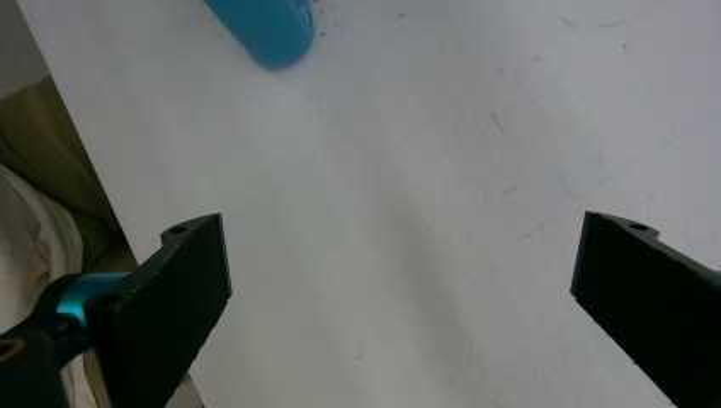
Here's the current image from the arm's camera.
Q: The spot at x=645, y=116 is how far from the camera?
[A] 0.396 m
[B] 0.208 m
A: B
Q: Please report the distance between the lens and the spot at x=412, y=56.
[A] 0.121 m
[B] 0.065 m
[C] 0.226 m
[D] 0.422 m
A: C
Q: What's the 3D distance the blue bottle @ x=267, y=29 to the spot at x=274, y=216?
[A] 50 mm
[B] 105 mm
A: B
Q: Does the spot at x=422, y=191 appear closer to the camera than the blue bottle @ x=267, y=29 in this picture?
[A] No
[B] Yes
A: A
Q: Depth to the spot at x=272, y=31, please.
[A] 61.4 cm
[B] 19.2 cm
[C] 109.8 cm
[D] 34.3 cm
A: B
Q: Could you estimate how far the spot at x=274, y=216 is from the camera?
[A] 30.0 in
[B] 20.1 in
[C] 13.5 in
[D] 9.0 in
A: D
